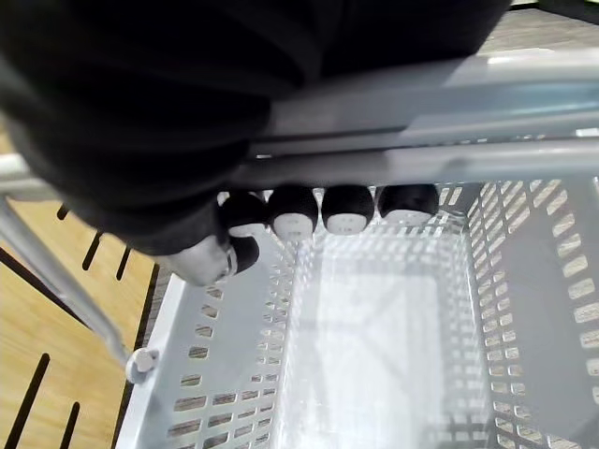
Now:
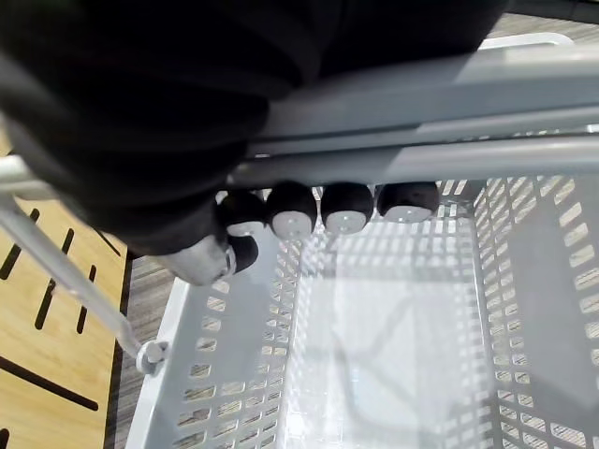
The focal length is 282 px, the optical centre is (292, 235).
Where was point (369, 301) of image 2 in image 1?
[404, 306]
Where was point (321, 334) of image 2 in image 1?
[352, 328]
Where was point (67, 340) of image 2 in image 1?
[105, 286]
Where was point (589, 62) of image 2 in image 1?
on the gripper
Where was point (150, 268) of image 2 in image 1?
hidden
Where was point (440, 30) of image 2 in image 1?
on the gripper
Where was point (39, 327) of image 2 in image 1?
[83, 269]
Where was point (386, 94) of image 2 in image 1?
on the gripper
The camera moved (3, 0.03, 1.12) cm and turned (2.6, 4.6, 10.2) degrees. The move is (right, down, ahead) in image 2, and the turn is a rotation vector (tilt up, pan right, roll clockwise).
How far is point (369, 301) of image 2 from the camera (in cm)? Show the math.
Same point in image 1: (404, 306)
Lens distortion: small
With the camera's turn undone = (404, 306) rotated by (-2.6, -4.6, -10.2) degrees = (391, 299)
Disparity in x = 391 − 369 = 22 px
Pixels from centre = 391 − 292 = 99 px
Depth = (focal length × move right − pixels from centre × move ahead) / disparity = (282 × 3 − 99 × 1.12) / 22 = (846 − 110.88) / 22 = 735.12 / 22 = 33.4 cm
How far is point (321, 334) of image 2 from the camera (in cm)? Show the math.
Same point in image 1: (352, 328)
Lens distortion: small
With the camera's turn undone = (352, 328) rotated by (-2.6, -4.6, -10.2) degrees = (346, 331)
Disparity in x = 346 − 321 = 25 px
Pixels from centre = 346 − 292 = 54 px
Depth = (focal length × move right − pixels from centre × move ahead) / disparity = (282 × 3 − 54 × 1.12) / 25 = (846 − 60.48) / 25 = 785.52 / 25 = 31.4 cm
